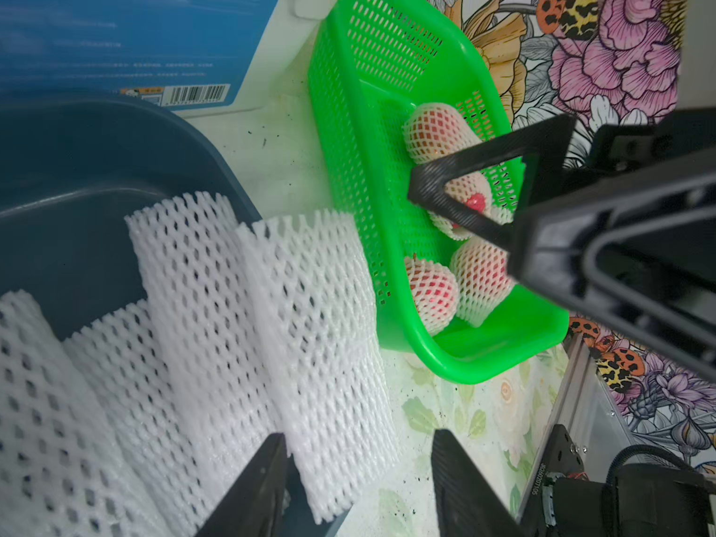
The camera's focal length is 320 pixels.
### move needed by the fingertips to reach the blue tub at 43,160, gripper frame
Use centimetres.
Left 16.7 centimeters, up 6.2 centimeters, forward 11.0 centimeters.

